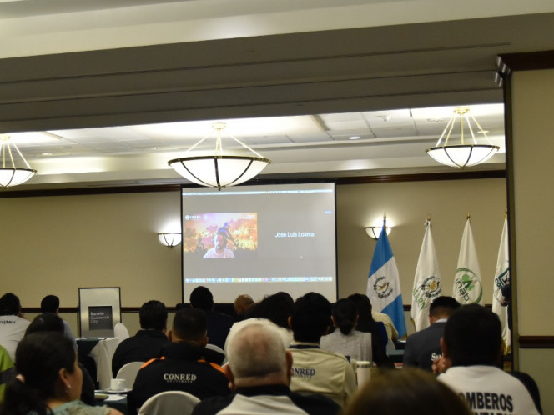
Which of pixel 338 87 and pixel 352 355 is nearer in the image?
pixel 352 355

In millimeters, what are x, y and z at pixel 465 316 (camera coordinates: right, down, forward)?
(705, 409, 3185)

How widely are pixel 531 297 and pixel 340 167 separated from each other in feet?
22.1

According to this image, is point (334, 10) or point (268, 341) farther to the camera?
point (334, 10)

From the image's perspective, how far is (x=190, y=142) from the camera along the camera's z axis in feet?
39.7

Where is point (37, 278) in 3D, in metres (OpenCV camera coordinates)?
(-4.39, 1.30, 14.86)

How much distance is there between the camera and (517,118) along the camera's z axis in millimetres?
6516

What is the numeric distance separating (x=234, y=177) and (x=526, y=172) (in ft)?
15.0

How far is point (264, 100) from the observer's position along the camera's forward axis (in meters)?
8.10

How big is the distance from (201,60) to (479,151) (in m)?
4.93

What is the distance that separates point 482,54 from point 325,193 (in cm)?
695

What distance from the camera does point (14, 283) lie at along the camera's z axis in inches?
590

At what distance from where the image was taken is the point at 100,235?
14.7 metres

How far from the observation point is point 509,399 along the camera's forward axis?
9.73ft

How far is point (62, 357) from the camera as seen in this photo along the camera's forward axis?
8.88 ft

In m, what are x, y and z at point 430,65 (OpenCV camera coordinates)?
(1.23, -1.15, 6.90)

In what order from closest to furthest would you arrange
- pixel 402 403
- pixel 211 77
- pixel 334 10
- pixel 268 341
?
pixel 402 403 → pixel 268 341 → pixel 334 10 → pixel 211 77

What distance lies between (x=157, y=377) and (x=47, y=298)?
4990 millimetres

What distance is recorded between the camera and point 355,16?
5.75 metres

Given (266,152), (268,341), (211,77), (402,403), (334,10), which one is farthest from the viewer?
(266,152)

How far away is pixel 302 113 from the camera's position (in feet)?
28.8

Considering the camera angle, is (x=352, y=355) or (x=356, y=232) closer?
(x=352, y=355)

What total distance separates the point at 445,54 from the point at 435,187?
7118 mm
